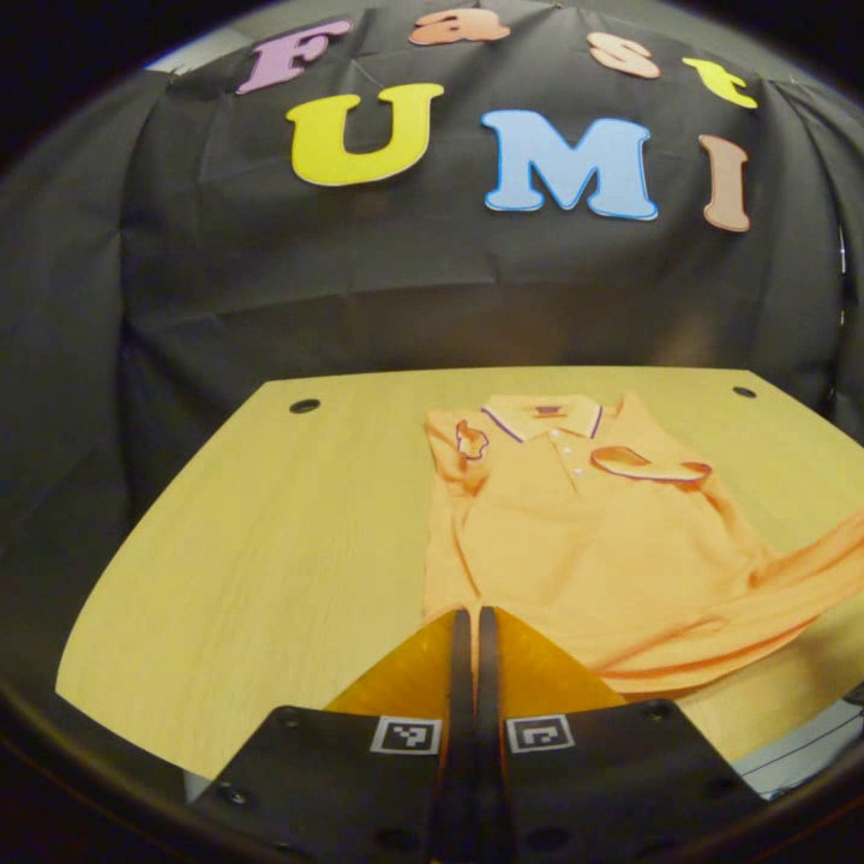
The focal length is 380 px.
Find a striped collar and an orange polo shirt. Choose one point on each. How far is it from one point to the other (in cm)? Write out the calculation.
Striped collar: pixel (516, 412), depth ~ 58.4 cm
Orange polo shirt: pixel (592, 535), depth ~ 35.0 cm
Offset in the image plane ~ 16.3 cm
Depth offset = 58.4 - 35.0 = 23.4 cm
Distance = sqrt(offset in the image plane**2 + depth offset**2) = sqrt(16.3**2 + 23.4**2) = 28.5 cm
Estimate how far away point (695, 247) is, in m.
0.66
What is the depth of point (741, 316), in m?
0.74
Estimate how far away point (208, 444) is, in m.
0.52
